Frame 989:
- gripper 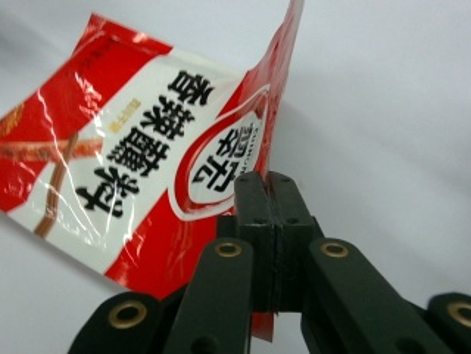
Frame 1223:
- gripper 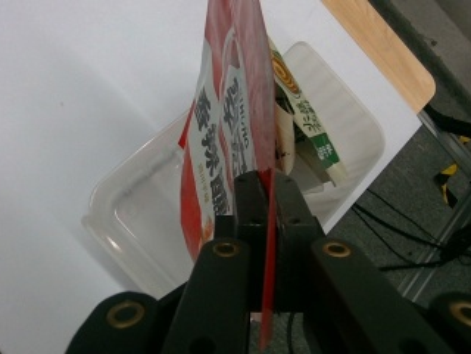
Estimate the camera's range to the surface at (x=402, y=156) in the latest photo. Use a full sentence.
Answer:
The surface at (x=402, y=156) in the latest photo is at a depth of 1181 mm.
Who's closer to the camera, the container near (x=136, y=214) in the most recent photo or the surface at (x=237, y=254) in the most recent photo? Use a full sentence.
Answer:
The container near (x=136, y=214) in the most recent photo and the surface at (x=237, y=254) in the most recent photo differ in depth, and the closer of them is the surface at (x=237, y=254) in the most recent photo.
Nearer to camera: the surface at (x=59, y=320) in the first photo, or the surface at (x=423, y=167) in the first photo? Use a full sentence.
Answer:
Of the surface at (x=59, y=320) in the first photo and the surface at (x=423, y=167) in the first photo, nearest the camera position is the surface at (x=59, y=320) in the first photo.
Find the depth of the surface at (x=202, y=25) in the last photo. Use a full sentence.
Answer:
The z-distance from the camera to the surface at (x=202, y=25) in the last photo is 360 mm.
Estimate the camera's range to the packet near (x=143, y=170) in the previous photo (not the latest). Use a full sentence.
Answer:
The packet near (x=143, y=170) in the previous photo (not the latest) sits 171 mm from the camera.
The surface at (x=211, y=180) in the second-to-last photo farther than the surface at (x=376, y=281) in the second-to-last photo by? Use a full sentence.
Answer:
From the camera, the surface at (x=211, y=180) in the second-to-last photo is more distant than the surface at (x=376, y=281) in the second-to-last photo by 106 mm.
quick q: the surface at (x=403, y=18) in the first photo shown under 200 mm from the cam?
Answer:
no
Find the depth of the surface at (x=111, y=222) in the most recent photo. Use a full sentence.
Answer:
By my estimate, the surface at (x=111, y=222) in the most recent photo is 295 mm from the camera.
